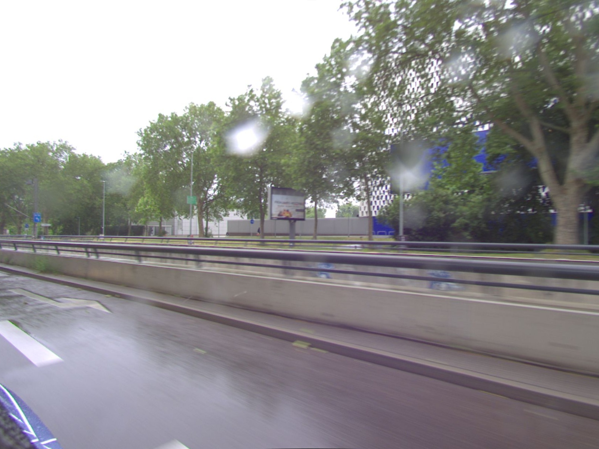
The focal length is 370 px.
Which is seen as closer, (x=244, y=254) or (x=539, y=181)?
(x=244, y=254)

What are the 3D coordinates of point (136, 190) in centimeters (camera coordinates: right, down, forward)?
(-3335, -677, 7784)

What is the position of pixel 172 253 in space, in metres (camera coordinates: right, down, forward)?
(-7.43, 1.64, 22.21)

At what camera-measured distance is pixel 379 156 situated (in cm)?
2798

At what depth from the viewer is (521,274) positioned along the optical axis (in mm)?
10419

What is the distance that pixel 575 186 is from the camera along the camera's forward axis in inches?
799

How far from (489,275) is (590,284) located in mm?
2413

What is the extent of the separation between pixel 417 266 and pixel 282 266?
6248 mm

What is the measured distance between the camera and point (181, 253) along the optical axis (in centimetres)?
2172

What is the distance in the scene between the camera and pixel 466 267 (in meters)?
11.4

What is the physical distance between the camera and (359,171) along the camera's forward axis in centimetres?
3010

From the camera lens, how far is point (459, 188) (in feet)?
120

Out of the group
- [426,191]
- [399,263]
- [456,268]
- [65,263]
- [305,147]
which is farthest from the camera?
[426,191]

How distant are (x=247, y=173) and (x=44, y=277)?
28.6 metres

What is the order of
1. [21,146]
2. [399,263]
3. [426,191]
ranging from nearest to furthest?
[399,263] < [426,191] < [21,146]

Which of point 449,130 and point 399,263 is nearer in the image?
point 399,263

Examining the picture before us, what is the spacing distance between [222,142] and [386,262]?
87.7 ft

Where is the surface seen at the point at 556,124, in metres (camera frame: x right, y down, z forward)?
(18.18, -6.88, 25.68)

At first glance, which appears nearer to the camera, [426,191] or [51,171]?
[426,191]

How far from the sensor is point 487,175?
106ft

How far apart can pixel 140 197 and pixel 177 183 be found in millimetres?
15366

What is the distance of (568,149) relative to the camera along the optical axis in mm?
24681

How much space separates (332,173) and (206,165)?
28.3 metres
